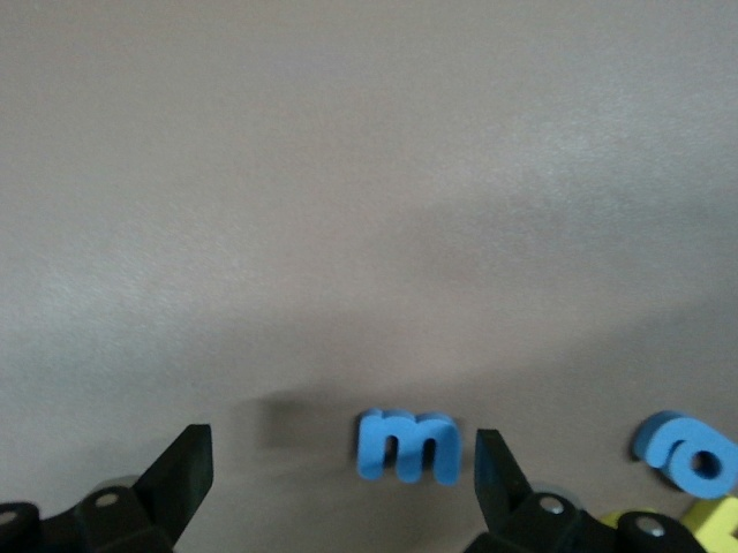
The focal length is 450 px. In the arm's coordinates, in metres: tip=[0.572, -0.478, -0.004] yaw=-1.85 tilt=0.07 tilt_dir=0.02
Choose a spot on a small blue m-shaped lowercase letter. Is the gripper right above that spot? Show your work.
Small blue m-shaped lowercase letter: at (407, 446)
Going straight down, the gripper lands at: (345, 446)
Error right in the picture: about 0.023 m
Error up in the picture: about 0.002 m
Picture right, in the arm's axes = (cos(yaw), sin(yaw)) = (cos(-1.85), sin(-1.85)) = (-0.276, -0.961)
Picture up, in the arm's axes = (-sin(yaw), cos(yaw)) = (0.961, -0.276)
Move = error right * picture right + error up * picture up = 0.023 * (-0.276, -0.961) + 0.002 * (0.961, -0.276) = (-0.004, -0.023) m
Target = tip + move = (0.572, -0.478) + (-0.004, -0.023) = (0.568, -0.501) m
Length of the move = sqrt((-0.004)^2 + (-0.023)^2) = 0.023 m
Lined up (within 0.02 m)? 0.023 >= 0.02, so no
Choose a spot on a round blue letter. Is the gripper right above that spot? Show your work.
Round blue letter: at (692, 455)
Going straight down, the gripper lands at: (345, 446)
Error right in the picture: about 0.124 m
Error up in the picture: about -0.001 m
Picture right, in the arm's axes = (cos(yaw), sin(yaw)) = (cos(-1.85), sin(-1.85)) = (-0.276, -0.961)
Picture up, in the arm's axes = (-sin(yaw), cos(yaw)) = (0.961, -0.276)
Move = error right * picture right + error up * picture up = 0.124 * (-0.276, -0.961) + (-0.001) * (0.961, -0.276) = (-0.035, -0.119) m
Target = tip + move = (0.572, -0.478) + (-0.035, -0.119) = (0.537, -0.597) m
Length of the move = sqrt((-0.035)^2 + (-0.119)^2) = 0.124 m
Lined up (within 0.02 m)? 0.124 >= 0.02, so no
